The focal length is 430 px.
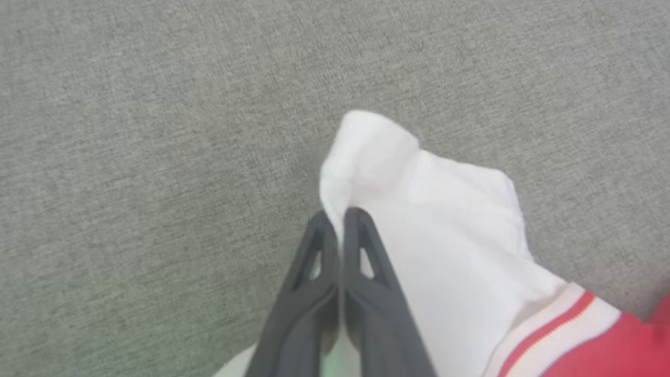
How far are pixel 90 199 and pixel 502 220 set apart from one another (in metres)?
0.14

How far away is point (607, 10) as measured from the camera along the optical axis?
0.20m

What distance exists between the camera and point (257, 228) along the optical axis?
149mm

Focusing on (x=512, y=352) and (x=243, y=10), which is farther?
(x=243, y=10)

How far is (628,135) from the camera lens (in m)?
0.17

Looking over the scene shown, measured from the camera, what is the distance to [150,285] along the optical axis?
0.465 ft

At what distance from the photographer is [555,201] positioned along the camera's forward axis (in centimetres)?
16.3

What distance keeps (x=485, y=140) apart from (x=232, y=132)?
0.318ft

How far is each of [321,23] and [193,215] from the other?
93mm

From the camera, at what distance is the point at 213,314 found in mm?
141

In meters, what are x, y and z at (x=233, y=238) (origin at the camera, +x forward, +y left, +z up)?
(0.148, 0.034, -0.017)

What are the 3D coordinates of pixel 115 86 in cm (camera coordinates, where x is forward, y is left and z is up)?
(16.2, 8.0, 3.8)

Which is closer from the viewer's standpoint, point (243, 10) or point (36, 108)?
point (36, 108)

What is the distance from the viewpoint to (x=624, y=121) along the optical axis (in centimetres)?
17.7

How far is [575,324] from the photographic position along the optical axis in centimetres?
15.0

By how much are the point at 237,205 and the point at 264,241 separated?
0.02m

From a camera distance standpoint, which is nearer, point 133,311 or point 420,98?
point 133,311

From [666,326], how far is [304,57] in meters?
0.18

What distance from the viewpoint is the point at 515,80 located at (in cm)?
17.7

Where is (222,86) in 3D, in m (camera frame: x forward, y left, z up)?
(0.165, 0.042, 0.039)

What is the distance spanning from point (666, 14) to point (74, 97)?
10.50 inches
